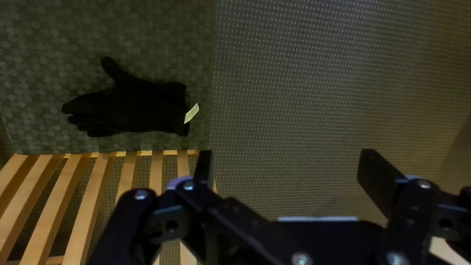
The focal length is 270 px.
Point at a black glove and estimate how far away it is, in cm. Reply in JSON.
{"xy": [140, 107], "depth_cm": 57.4}
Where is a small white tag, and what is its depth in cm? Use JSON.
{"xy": [190, 114], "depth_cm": 62.9}
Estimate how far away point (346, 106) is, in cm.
158.9
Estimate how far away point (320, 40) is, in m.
1.368
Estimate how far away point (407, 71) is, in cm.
157.3
